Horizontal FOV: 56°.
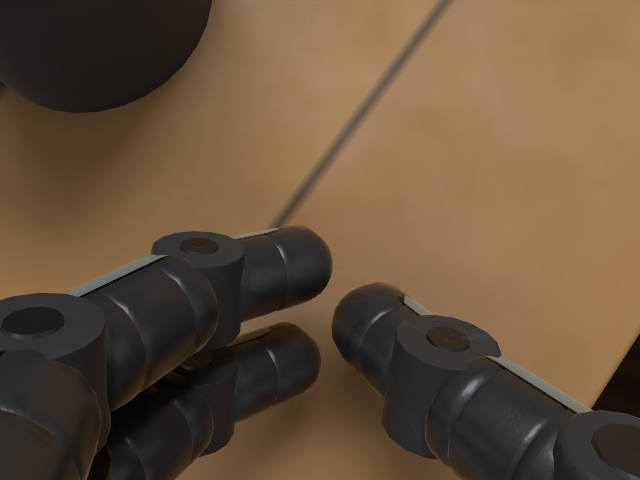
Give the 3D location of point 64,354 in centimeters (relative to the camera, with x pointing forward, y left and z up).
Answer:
(7.0, 3.0, -1.3)

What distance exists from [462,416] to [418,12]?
0.380 ft

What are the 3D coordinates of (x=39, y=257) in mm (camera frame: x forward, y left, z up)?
(160, 75, -5)

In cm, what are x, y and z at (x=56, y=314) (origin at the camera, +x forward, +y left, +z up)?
(7.7, 3.4, -1.0)

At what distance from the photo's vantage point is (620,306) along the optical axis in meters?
0.14

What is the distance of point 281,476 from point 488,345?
2.65 inches

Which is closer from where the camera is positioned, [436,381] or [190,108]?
[436,381]

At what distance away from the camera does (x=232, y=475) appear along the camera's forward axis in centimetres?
14.5

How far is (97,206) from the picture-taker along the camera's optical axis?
161 mm

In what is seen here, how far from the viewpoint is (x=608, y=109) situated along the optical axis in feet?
0.51

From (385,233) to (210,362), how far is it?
0.06 m

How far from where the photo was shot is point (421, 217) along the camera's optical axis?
0.15 meters

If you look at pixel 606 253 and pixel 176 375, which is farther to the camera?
pixel 606 253

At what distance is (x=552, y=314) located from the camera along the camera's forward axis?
146mm

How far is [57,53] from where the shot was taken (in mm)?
137

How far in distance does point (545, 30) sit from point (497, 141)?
0.112 feet

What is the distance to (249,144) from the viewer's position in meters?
0.16

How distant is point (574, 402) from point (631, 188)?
0.08 metres

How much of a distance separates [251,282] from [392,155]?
0.07 metres

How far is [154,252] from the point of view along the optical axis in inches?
3.96
